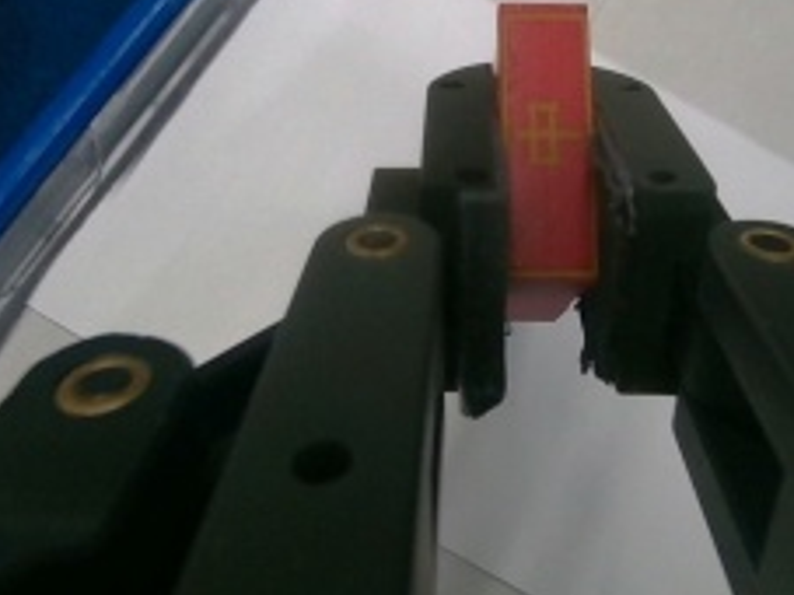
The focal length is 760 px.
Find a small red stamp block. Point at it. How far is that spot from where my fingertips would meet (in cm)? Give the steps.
Where the fingertips would meet: at (513, 170), depth ≈ 10.8 cm
Small red stamp block: at (543, 159), depth ≈ 10.1 cm
Ahead = object depth − fingertip depth = 10.1 − 10.8 = -0.7 cm
Right of the fingertips ≈ 0.4 cm
Down from the fingertips ≈ -0.1 cm
Total distance = √(ahead² + right² + down²) = √((-0.7)² + 0.4² + (-0.1)²) = 0.8 cm
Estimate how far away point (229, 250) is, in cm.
14.4
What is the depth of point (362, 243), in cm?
8.1
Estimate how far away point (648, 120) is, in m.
0.100
